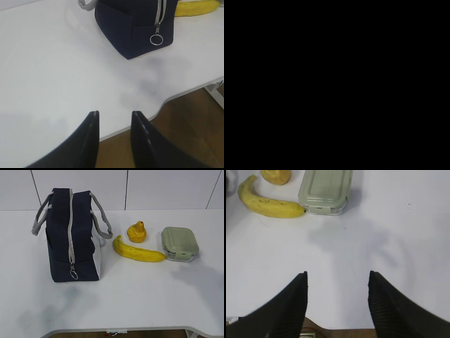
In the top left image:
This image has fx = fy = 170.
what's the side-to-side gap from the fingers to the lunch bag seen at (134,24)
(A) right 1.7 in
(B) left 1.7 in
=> (A)
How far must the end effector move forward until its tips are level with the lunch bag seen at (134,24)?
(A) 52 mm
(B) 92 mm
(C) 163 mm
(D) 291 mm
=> (D)
